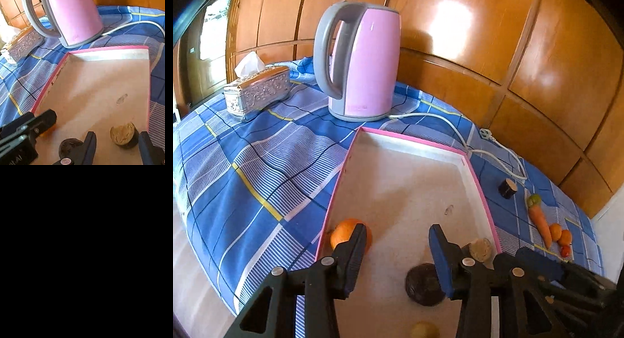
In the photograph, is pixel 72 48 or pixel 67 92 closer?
pixel 67 92

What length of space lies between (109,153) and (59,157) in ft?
0.25

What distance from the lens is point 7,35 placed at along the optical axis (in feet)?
1.64

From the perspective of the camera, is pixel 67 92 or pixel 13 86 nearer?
pixel 67 92

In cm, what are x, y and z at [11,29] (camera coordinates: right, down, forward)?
(-30.2, -21.9, 49.4)

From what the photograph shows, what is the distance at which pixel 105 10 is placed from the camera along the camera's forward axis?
0.47 meters

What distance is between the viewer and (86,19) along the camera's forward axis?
35.4cm

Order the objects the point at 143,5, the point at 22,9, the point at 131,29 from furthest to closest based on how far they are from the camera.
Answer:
1. the point at 22,9
2. the point at 143,5
3. the point at 131,29

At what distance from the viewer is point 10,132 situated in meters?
0.16

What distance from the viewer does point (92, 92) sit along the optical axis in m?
0.25

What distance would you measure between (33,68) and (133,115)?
36.7 centimetres

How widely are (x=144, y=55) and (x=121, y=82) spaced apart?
0.07 metres

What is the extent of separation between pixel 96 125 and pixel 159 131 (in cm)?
9.0

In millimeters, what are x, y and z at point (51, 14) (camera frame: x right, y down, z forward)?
(-92, -180, 339)

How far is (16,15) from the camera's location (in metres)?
1.03

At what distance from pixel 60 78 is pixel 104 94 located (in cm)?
11.0

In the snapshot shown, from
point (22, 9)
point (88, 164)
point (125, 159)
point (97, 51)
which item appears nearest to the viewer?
point (88, 164)

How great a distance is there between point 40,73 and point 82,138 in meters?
0.24

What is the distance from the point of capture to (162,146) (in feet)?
0.46

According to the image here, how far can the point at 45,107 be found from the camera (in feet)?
0.83

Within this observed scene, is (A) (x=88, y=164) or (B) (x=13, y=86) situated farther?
(B) (x=13, y=86)

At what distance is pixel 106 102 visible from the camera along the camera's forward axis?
0.723 ft

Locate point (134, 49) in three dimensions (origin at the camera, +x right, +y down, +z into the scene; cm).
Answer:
(9.8, -6.5, 25.4)
